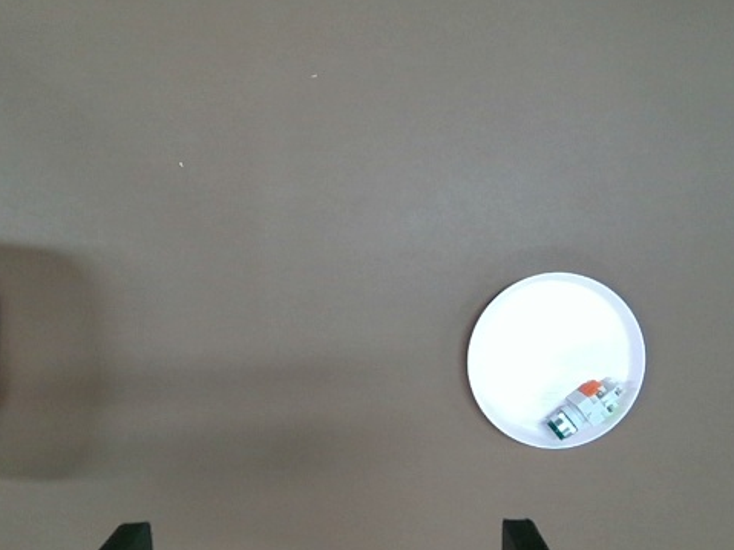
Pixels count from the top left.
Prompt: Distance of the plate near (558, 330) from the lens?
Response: The depth is 62.7 cm.

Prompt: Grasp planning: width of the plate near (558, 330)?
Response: Best guess: 18.5 cm.

